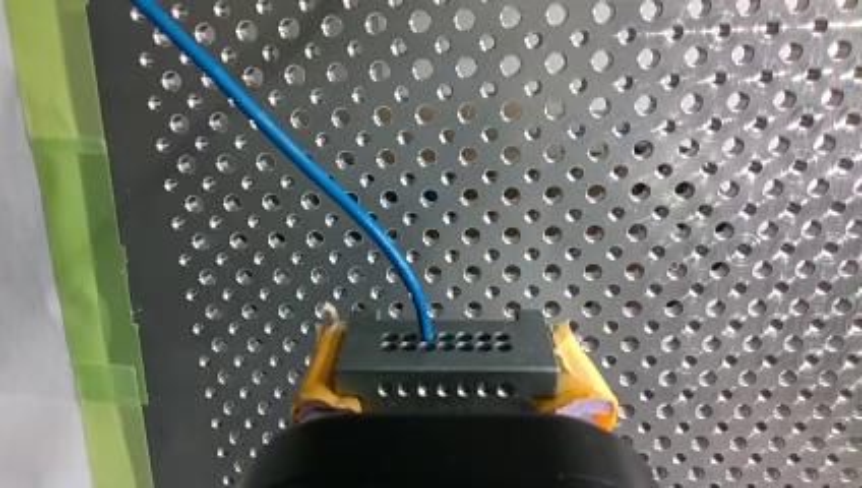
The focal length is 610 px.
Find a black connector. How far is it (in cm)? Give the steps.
Location: (448, 352)
Opposite edges: (340, 360), (556, 360)
Span in pixels = 556 − 340 = 216 px
Real span ≈ 4.0 cm
Distance = focal length × real span / span in pixels = 610 × 4.0 / 216 = 11.3 cm
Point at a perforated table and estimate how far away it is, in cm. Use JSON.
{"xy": [661, 153], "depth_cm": 28.5}
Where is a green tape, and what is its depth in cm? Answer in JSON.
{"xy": [59, 153], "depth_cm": 30.9}
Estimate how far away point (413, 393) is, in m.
0.114
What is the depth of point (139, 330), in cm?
34.0
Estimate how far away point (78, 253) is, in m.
0.327
